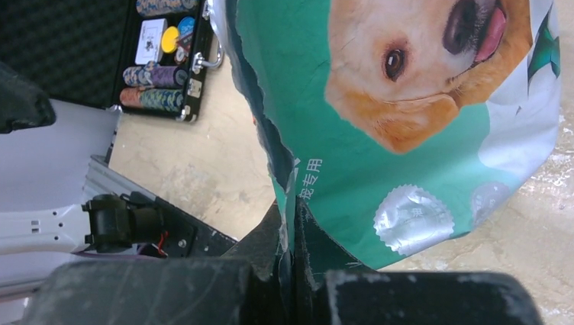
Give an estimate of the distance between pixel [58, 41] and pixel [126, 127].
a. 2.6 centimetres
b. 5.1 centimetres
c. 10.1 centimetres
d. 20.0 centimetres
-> d. 20.0 centimetres
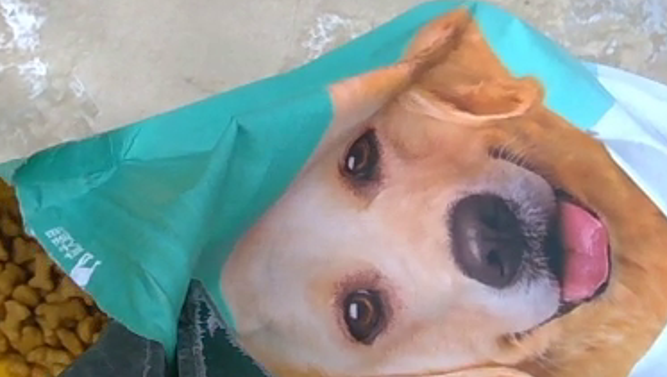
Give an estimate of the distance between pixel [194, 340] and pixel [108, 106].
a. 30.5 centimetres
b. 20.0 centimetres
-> a. 30.5 centimetres
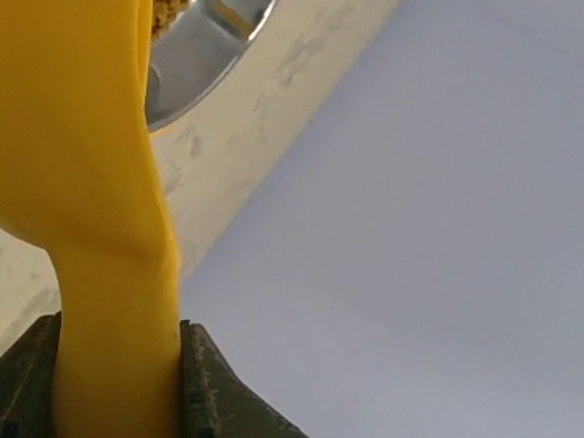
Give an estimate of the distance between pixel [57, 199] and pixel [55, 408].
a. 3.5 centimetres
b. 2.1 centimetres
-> a. 3.5 centimetres
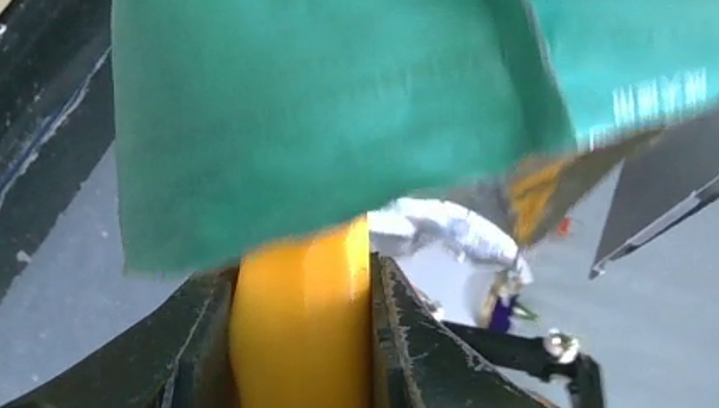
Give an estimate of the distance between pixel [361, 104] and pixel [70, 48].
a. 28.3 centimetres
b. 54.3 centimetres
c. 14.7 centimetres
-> a. 28.3 centimetres
